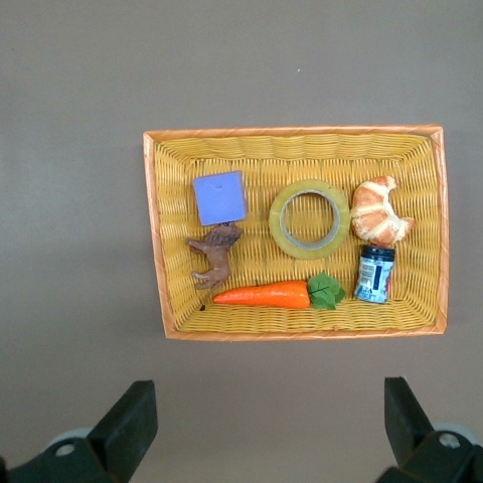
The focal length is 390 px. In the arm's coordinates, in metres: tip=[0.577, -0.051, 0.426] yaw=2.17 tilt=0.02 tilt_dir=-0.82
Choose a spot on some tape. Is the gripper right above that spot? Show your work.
Tape: at (298, 249)
Going straight down, the gripper lands at: (291, 252)
Offset right in the image ≈ 0.009 m
Offset up in the image ≈ 0.005 m
Image right, in the arm's axes = (cos(yaw), sin(yaw)) = (cos(2.17), sin(2.17)) = (-0.564, 0.826)
Image up, in the arm's axes = (-sin(yaw), cos(yaw)) = (-0.826, -0.564)
Move = offset right * image right + offset up * image up = 0.009 * (-0.564, 0.826) + 0.005 * (-0.826, -0.564) = (-0.009, 0.005) m
Target = tip + move = (0.577, -0.051) + (-0.009, 0.005) = (0.568, -0.046) m
Length of the move = sqrt((-0.009)^2 + 0.005^2) = 0.010 m
Lined up (within 0.02 m)? 0.010 < 0.02, so yes
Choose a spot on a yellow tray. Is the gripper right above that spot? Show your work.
Yellow tray: at (340, 155)
Going straight down, the gripper lands at: (291, 252)
Offset right in the image ≈ 0.071 m
Offset up in the image ≈ 0.136 m
Image right, in the arm's axes = (cos(yaw), sin(yaw)) = (cos(2.17), sin(2.17)) = (-0.564, 0.826)
Image up, in the arm's axes = (-sin(yaw), cos(yaw)) = (-0.826, -0.564)
Move = offset right * image right + offset up * image up = 0.071 * (-0.564, 0.826) + 0.136 * (-0.826, -0.564) = (-0.152, -0.018) m
Target = tip + move = (0.577, -0.051) + (-0.152, -0.018) = (0.425, -0.069) m
Length of the move = sqrt((-0.152)^2 + (-0.018)^2) = 0.153 m
Lined up (within 0.02 m)? 0.153 >= 0.02, so no
